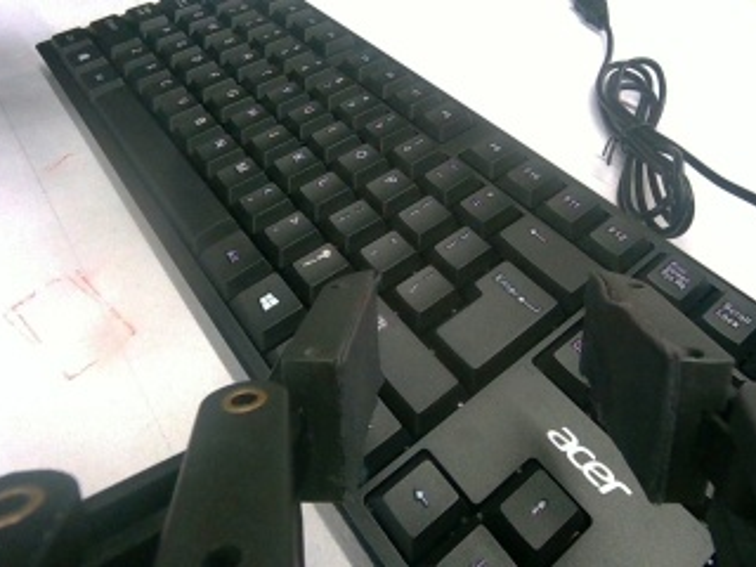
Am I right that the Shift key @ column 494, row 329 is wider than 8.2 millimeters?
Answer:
yes
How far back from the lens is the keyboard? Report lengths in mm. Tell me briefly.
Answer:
The keyboard lies at roughly 186 millimeters from the camera.
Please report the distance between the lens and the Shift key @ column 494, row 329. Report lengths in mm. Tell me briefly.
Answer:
The Shift key @ column 494, row 329 lies at roughly 142 millimeters from the camera.
